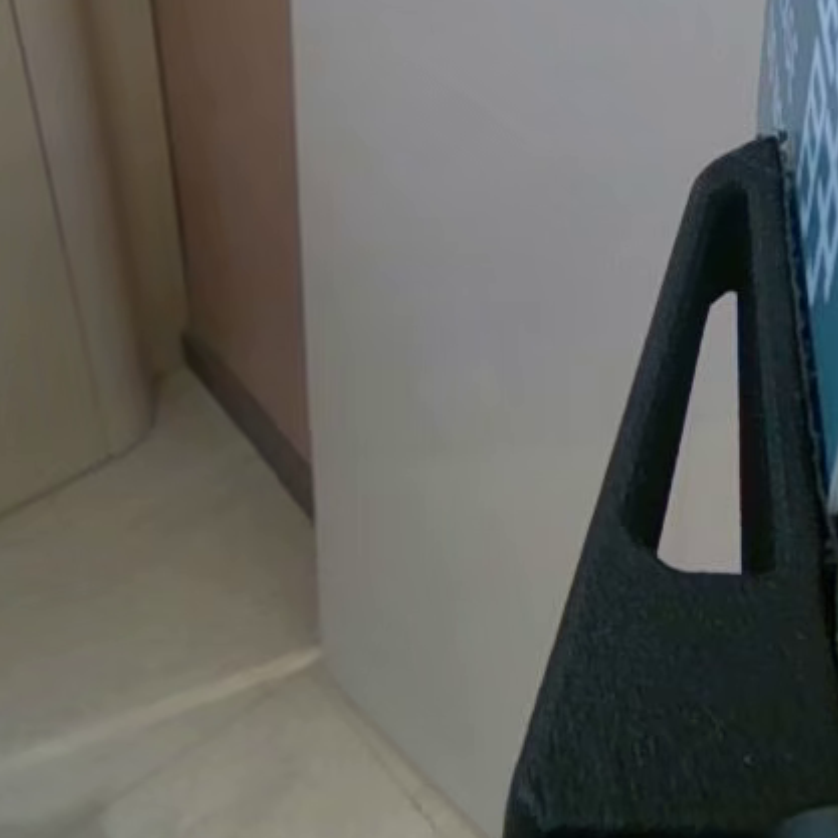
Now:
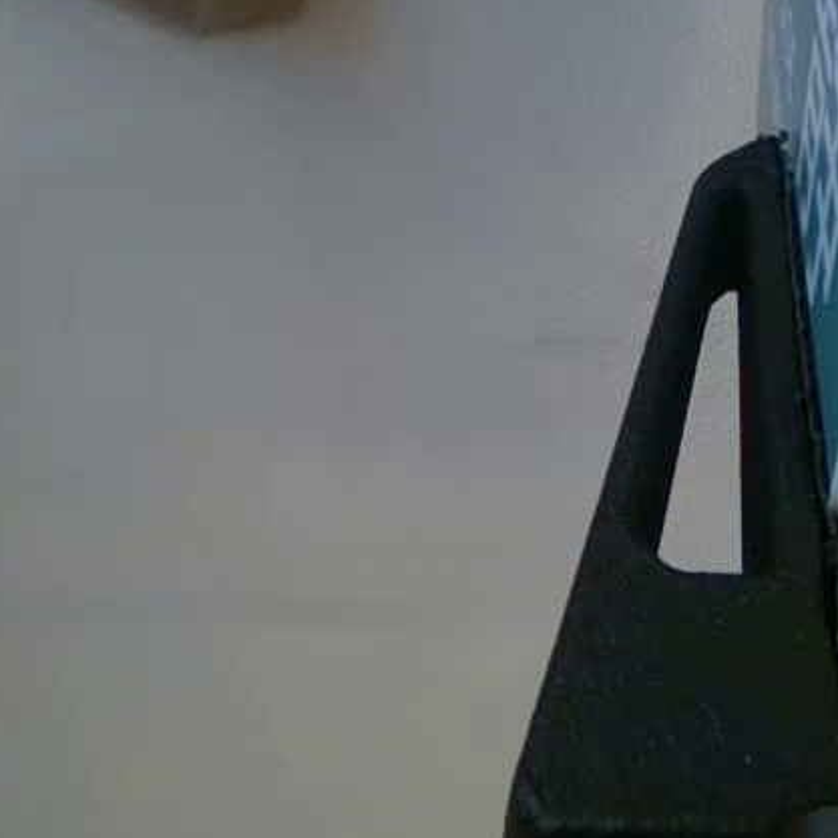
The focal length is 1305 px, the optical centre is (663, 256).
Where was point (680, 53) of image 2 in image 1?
out of view
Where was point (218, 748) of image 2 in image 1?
[467, 56]
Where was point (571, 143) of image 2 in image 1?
out of view
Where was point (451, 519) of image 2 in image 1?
out of view
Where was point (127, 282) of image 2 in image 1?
out of view
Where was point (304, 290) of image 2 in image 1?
out of view
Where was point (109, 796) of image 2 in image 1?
[418, 125]
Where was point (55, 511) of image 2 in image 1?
out of view
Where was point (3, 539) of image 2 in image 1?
out of view
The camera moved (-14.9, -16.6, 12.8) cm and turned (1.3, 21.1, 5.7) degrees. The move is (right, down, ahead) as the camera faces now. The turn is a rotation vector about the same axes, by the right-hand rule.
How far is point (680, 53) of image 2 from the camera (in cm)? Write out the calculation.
Match in image 1: out of view, so can't triangulate
Estimated depth ~ 17.2 cm
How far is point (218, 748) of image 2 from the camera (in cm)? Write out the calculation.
Match in image 1: (467, 56)
Lens distortion: small
Corrected for the turn = (467, 56) rotated by (-1.3, -21.1, -5.7) degrees = (-99, 110)
Parallax in y = 110 - 748 = -638 px
Pixels from centre = 110 - 256 = -146 px
Depth = (focal length * move down - pixels from centre * move ahead) / parallax = (1305 * (-16.6) - (-146) * 12.8) / (-638) = (-21663 - (-1868.8)) / (-638) = -19794.2 / (-638) = 31.0 cm
